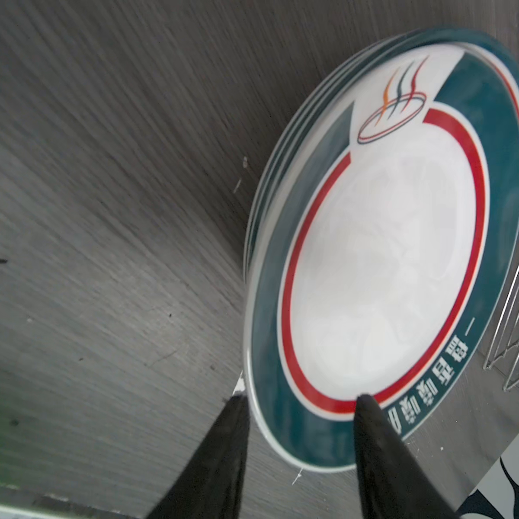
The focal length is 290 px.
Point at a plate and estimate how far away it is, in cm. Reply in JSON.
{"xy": [384, 245], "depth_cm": 16.8}
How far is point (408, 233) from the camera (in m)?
0.173
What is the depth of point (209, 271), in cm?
14.9
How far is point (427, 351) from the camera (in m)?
0.207
